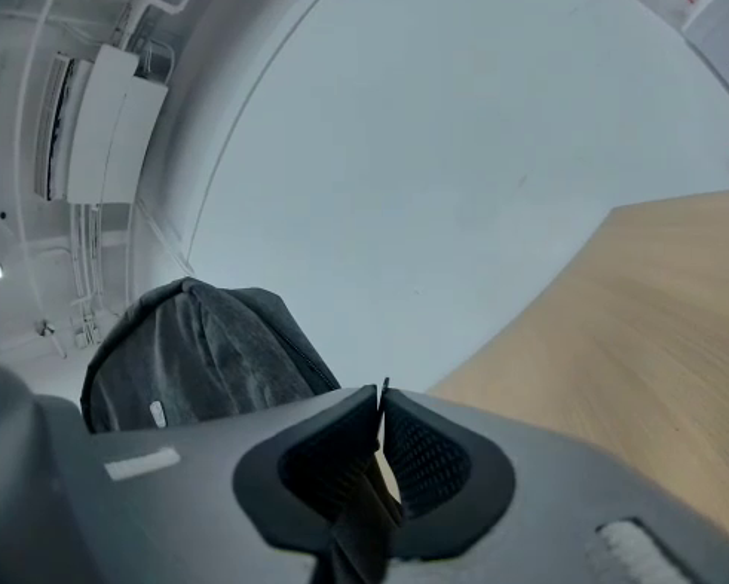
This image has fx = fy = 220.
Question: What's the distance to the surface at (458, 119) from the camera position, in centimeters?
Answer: 47.4 cm

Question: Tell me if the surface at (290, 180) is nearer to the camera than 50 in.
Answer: yes

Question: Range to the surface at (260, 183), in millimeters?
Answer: 790 mm

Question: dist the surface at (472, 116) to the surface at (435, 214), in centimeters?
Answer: 29.3 cm

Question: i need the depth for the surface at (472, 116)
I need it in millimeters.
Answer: 456 mm

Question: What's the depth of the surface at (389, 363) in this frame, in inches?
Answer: 30.1 in

